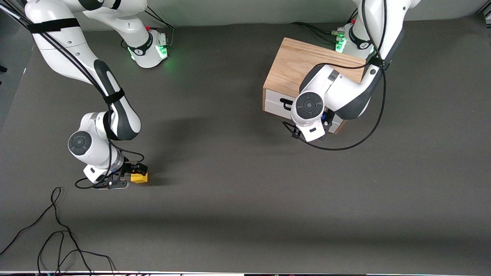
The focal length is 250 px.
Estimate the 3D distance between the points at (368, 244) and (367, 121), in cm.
51.3
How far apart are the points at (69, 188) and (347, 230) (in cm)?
116.2
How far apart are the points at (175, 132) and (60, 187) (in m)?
0.534
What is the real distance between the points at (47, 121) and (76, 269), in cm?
69.6
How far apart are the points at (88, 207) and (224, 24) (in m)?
1.090
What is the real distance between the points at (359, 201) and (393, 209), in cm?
13.0
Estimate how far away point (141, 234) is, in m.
0.988
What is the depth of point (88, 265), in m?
0.956
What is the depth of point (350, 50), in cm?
118.1
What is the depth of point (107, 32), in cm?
136.0
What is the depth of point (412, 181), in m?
1.015
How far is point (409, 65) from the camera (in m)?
1.208
